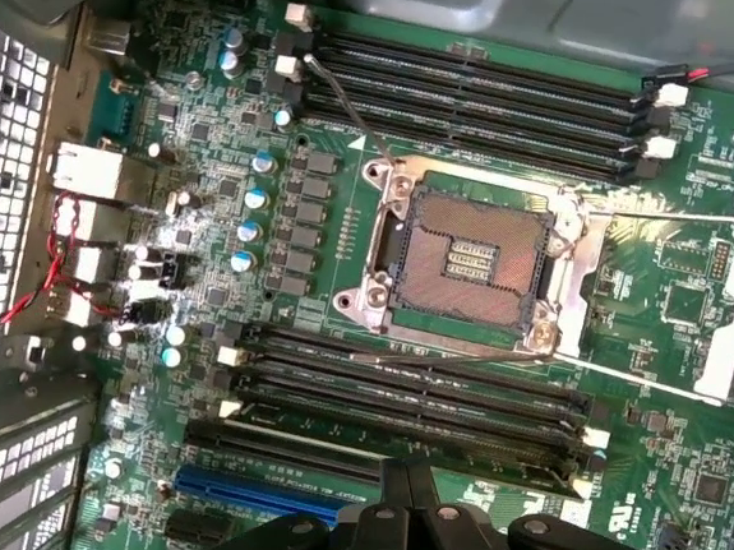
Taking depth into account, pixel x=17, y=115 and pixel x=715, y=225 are 27 cm apart.
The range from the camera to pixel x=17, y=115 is 17 cm.
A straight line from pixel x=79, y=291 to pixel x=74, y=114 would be 7 cm long.
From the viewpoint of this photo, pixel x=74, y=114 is 19 cm away.
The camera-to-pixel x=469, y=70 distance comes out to 21 cm.
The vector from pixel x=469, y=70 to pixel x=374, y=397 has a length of 14 cm.
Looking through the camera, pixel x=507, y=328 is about 21 cm away.
